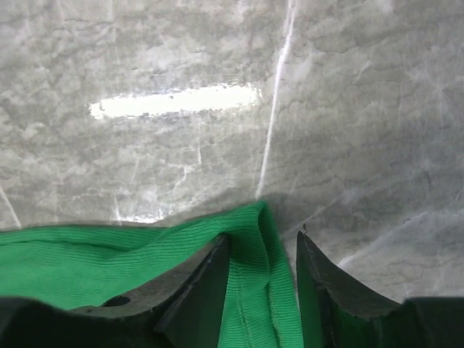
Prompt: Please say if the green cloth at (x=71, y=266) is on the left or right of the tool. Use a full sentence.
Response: Measured against the claw, the green cloth at (x=71, y=266) lies left.

